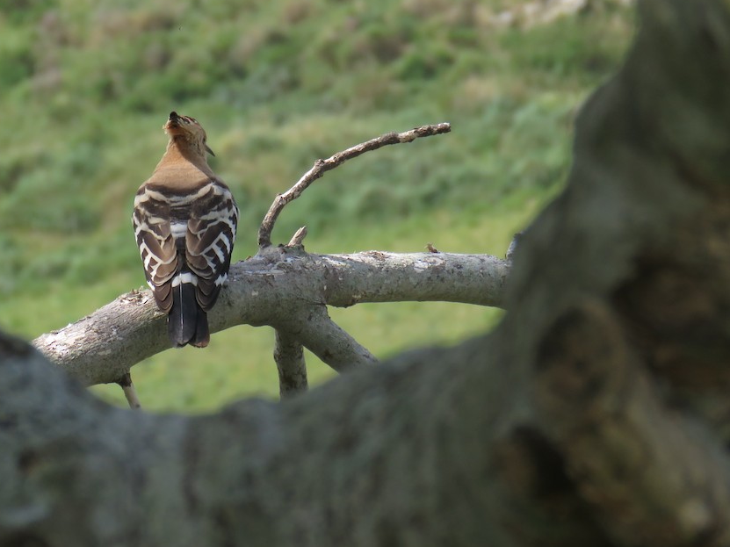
### Of the hoopoe located at (185, 231) and the bare branch located at (274, 302), which lies nearer to the camera?
The bare branch.

### Compute the real length of the curved twig located at (333, 164).
~0.20 meters.

### Grasp planning: width of the hoopoe located at (185, 231)?
~0.11 meters.

